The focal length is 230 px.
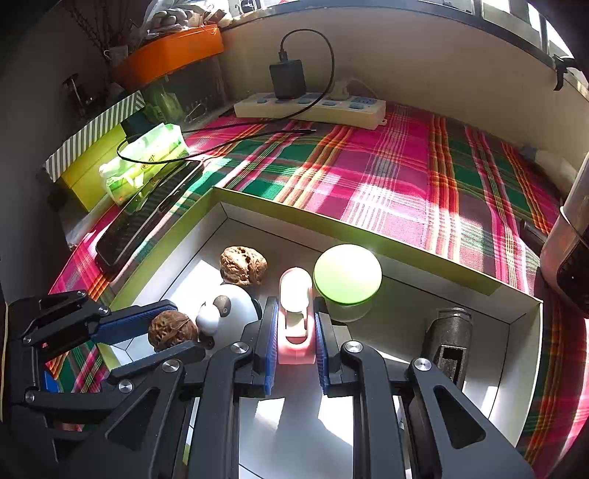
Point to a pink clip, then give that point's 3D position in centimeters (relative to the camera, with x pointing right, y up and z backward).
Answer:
(295, 317), at (0.1, -3.4, -10.7)

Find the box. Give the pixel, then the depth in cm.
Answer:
[368,236], 11.9 cm

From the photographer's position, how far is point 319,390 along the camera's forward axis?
0.102 m

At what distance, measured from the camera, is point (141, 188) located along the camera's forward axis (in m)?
0.253

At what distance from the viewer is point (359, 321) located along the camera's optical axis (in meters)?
0.121

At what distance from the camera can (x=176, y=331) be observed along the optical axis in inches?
4.07

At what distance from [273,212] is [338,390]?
114mm

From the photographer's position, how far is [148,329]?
105mm

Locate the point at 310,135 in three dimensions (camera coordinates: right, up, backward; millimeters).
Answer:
(22, 142, -265)

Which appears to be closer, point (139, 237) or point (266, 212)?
point (266, 212)

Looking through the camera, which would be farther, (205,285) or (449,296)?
(205,285)

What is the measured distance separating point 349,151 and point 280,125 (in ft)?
0.445

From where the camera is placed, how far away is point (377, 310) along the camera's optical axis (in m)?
0.123

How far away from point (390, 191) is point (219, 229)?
0.152 meters

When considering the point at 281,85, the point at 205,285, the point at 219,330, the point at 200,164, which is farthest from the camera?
the point at 281,85

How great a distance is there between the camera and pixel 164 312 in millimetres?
110

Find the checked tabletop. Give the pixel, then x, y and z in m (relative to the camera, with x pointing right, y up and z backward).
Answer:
(405,173), at (0.111, 0.072, -0.196)

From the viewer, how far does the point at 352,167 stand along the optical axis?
0.211 m

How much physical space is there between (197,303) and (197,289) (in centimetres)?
1.1

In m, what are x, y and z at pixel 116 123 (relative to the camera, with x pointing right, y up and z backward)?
(-0.303, 0.211, -0.255)
